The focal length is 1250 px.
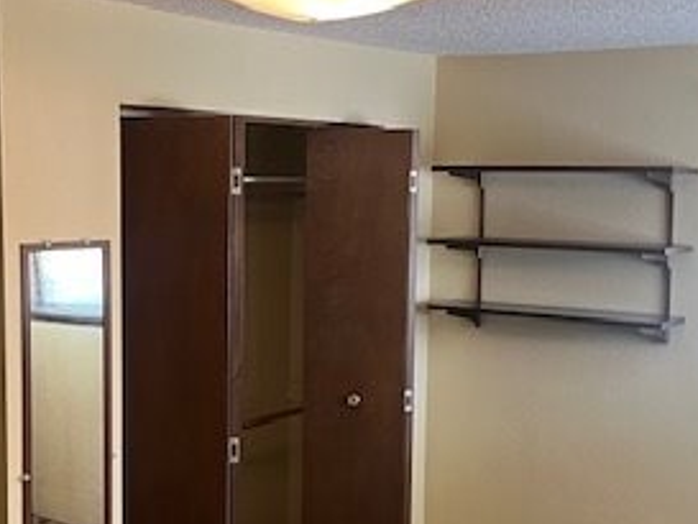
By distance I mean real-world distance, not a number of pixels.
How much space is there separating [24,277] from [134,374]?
596 mm

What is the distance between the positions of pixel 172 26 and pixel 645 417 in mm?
2357

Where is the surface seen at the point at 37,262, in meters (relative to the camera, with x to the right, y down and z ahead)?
(-0.85, 0.00, 3.35)

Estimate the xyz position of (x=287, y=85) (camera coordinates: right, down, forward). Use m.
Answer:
(-0.22, -0.62, 4.43)

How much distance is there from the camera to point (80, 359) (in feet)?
11.6

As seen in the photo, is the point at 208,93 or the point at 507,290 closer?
the point at 208,93

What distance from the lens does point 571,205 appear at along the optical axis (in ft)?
16.5

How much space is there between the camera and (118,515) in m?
3.69

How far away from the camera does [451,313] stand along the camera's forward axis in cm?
529

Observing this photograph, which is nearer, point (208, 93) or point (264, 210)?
point (208, 93)

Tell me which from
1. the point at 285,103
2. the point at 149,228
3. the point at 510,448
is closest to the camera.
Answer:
the point at 149,228

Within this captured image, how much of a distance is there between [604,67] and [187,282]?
205 centimetres

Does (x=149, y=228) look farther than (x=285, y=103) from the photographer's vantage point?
No

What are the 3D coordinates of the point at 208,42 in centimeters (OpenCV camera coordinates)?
(-45, -70, 402)

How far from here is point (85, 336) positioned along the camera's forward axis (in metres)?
3.54

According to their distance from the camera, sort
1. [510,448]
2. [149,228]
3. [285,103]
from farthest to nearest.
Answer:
[510,448], [285,103], [149,228]

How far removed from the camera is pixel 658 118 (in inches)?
191

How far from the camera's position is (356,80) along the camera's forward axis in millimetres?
4838

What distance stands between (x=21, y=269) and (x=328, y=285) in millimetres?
1650

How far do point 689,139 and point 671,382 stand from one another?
2.94ft

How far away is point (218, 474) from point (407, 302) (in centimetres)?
121

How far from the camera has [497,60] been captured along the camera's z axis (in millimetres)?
5205

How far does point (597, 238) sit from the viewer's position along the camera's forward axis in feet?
16.4
